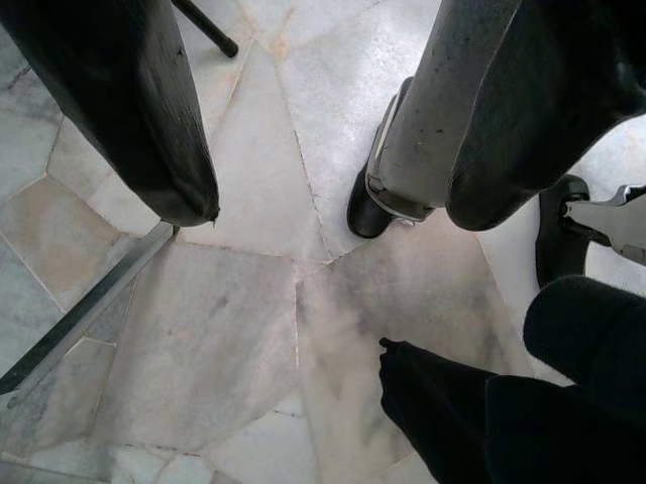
The camera is separated from point (94, 453) by 60.9 cm.
The depth of point (255, 369) is 60.6 cm.
In this image, the depth of point (57, 432) is roughly 61.0 cm.
In camera coordinates, point (311, 284) has a depth of 60.6 cm.
